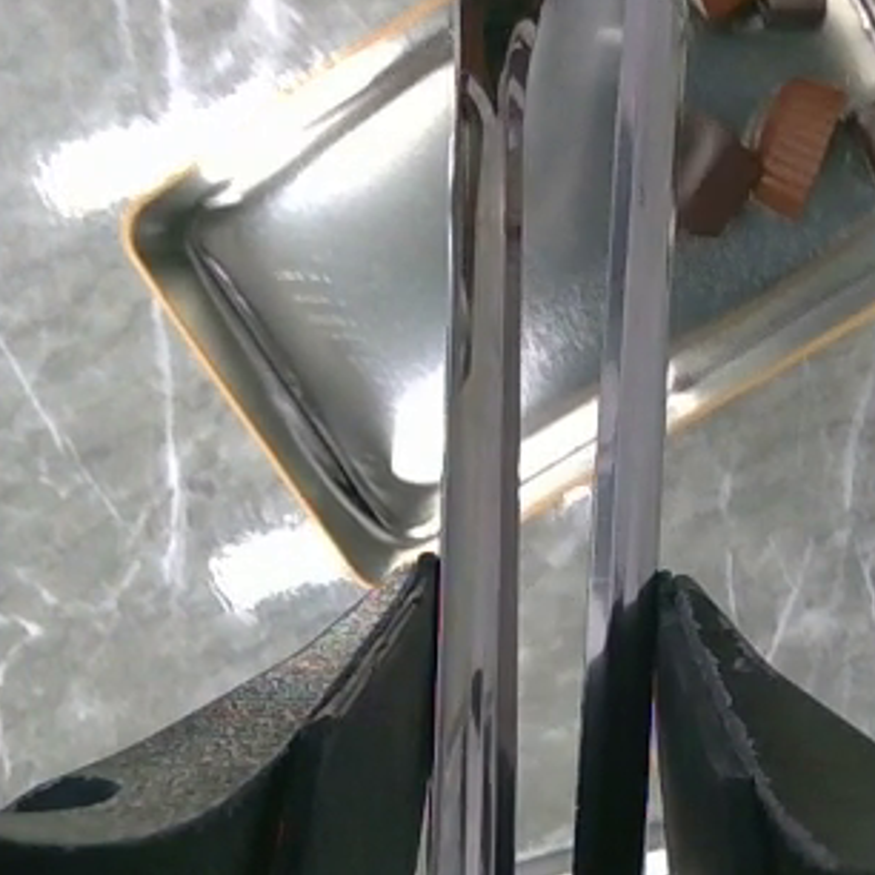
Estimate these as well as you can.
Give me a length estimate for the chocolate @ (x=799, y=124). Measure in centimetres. In the real world, the longest dimension of the chocolate @ (x=799, y=124) is about 3.4 cm.
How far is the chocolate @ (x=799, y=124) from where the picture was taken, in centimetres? In this image, the depth of the chocolate @ (x=799, y=124) is roughly 28.5 cm.
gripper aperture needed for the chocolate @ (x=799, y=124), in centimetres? The true width of the chocolate @ (x=799, y=124) is 1.8 cm.
